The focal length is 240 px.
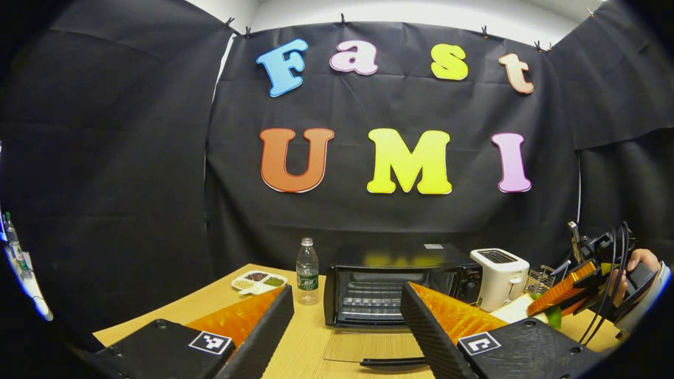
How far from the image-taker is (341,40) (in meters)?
0.94

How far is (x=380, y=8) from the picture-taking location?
957 millimetres

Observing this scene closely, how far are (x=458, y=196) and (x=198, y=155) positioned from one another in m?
1.05

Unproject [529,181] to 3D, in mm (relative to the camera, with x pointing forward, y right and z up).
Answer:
(758, 815, 34)

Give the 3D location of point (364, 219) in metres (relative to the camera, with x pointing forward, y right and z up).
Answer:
(0.882, 0.103, -0.129)

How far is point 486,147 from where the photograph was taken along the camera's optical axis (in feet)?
2.71

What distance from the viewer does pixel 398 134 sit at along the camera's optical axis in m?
0.90

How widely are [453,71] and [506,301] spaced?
3.526ft

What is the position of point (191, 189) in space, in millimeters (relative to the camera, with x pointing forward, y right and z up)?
(817, -583, -4)

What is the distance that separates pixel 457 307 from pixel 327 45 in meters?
1.22

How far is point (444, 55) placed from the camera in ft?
2.90

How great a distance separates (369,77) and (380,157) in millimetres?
423

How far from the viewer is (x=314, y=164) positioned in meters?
0.92

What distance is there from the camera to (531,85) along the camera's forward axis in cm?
76.0

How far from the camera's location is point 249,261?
3.077ft

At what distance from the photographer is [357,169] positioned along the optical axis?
89.9cm

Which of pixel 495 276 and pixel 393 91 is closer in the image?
pixel 495 276

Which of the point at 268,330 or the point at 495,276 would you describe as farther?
the point at 495,276

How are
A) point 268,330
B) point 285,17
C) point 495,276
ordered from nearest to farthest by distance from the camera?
point 268,330 → point 495,276 → point 285,17

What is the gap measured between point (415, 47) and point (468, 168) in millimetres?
707

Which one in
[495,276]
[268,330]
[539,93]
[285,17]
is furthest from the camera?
[285,17]

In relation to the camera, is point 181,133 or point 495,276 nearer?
point 495,276

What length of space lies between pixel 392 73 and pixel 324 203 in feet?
2.34
